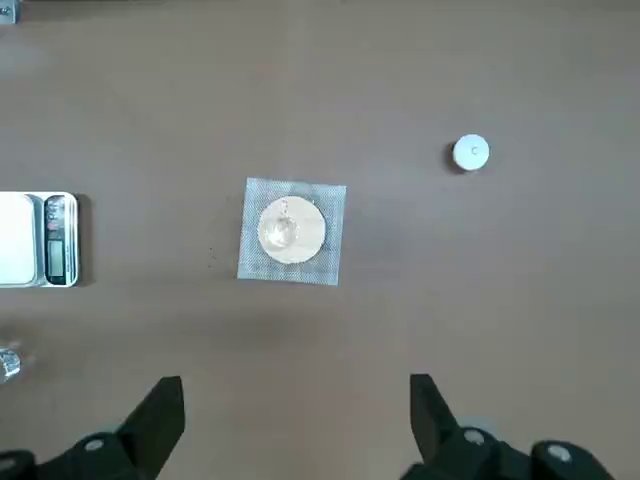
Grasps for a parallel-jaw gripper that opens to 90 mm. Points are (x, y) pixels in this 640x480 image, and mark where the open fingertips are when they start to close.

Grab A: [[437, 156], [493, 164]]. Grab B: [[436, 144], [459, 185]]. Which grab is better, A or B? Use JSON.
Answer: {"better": "A", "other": "slips"}

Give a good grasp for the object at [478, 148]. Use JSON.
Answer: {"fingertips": [[455, 134], [477, 175]]}

